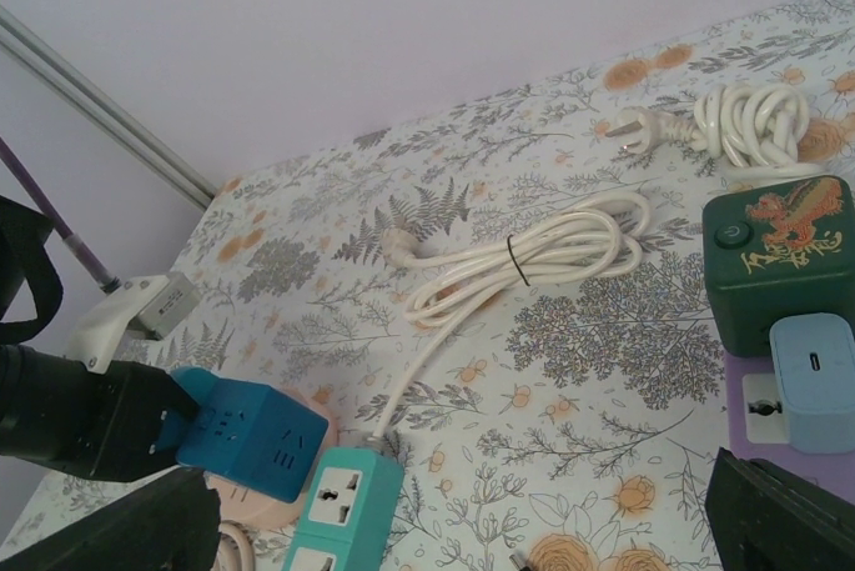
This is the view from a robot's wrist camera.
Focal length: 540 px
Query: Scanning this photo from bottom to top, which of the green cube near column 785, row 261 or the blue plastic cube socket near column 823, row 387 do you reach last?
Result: the green cube
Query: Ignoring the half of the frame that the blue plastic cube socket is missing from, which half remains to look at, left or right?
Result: right
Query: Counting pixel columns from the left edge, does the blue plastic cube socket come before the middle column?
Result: no
